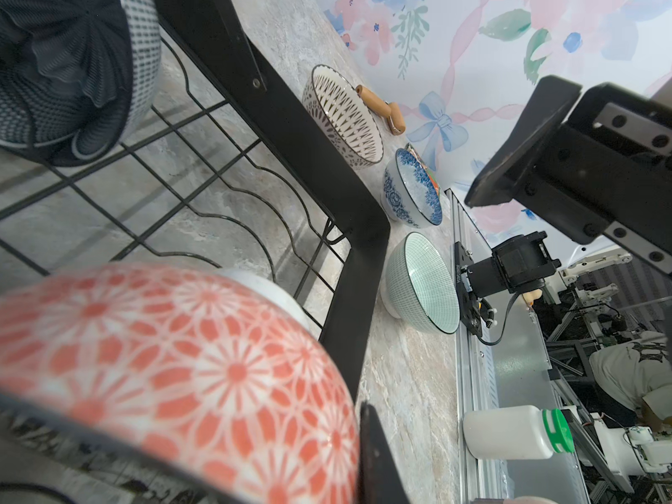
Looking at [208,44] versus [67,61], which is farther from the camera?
[208,44]

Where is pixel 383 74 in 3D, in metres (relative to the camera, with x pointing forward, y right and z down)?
(0.647, 0.111, -0.379)

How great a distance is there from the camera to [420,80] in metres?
0.632

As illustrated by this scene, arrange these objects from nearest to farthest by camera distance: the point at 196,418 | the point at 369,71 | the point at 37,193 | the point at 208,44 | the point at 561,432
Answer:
the point at 196,418, the point at 37,193, the point at 208,44, the point at 561,432, the point at 369,71

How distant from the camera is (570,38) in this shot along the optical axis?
20.51 inches

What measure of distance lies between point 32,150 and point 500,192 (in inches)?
9.25

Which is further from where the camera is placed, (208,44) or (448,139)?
(448,139)

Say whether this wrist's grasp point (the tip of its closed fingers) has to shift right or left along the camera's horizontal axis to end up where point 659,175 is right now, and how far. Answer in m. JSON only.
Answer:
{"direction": "right", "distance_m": 0.157}

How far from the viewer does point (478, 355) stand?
0.458 m

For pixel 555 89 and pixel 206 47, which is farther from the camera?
pixel 206 47

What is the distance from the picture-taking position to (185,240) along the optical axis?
0.184 m

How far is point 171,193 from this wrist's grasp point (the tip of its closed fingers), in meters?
0.162

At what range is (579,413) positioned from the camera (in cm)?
80.9

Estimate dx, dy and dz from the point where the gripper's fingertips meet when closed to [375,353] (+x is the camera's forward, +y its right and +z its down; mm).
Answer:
(188, 35, 44)

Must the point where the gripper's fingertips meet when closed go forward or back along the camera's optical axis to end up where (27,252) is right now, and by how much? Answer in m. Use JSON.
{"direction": "forward", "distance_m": 0.039}

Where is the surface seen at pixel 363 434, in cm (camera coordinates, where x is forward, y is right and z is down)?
(7.6, 0.8, 4.7)

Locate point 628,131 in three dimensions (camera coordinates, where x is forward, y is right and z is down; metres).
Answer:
(0.140, 0.153, -0.059)

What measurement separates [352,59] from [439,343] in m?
0.524

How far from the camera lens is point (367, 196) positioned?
0.256 m

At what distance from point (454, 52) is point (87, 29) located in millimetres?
648

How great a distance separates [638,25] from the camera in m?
0.486

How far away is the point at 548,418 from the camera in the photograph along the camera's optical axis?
0.957ft

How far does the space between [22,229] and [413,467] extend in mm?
318

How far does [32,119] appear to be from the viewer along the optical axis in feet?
0.447

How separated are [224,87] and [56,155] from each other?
0.134m

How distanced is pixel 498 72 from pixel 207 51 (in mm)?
607

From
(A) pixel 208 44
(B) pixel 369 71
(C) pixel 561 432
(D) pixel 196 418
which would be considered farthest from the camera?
(B) pixel 369 71
